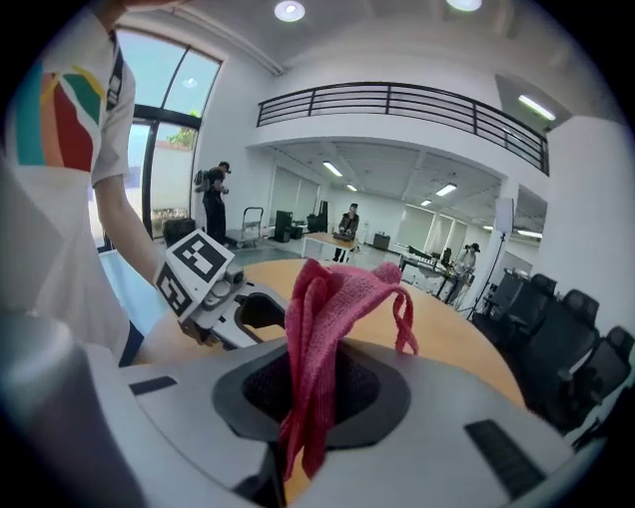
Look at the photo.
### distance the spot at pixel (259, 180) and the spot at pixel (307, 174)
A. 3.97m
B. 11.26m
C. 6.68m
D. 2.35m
D.

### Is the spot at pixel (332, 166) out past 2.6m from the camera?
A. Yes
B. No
A.

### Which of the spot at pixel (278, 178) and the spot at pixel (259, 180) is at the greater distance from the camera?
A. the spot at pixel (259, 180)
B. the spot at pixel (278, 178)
B.

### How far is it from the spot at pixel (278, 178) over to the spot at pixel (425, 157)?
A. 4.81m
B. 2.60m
A.

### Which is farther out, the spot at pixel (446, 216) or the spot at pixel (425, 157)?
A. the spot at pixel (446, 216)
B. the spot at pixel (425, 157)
A.

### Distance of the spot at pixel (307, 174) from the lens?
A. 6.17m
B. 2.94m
A.

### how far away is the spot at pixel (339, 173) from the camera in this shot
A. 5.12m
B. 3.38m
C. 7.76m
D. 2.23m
A.

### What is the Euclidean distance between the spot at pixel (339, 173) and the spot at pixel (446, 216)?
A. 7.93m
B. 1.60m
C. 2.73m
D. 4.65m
D.

